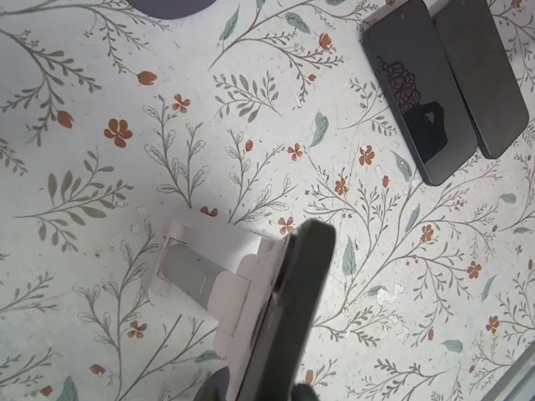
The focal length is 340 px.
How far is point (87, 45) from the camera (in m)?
0.216
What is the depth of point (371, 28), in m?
0.283
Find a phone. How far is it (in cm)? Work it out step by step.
Position in the image: (400, 41)
Opposite edges: (389, 13), (456, 169)
Apparent span = sqrt((456 - 389)^2 + (169 - 13)^2) = 170 px
True span: about 14.5 cm
Distance = focal length * true span / apparent span = 340 * 14.5 / 170 = 29.0 cm
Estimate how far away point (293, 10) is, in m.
0.265
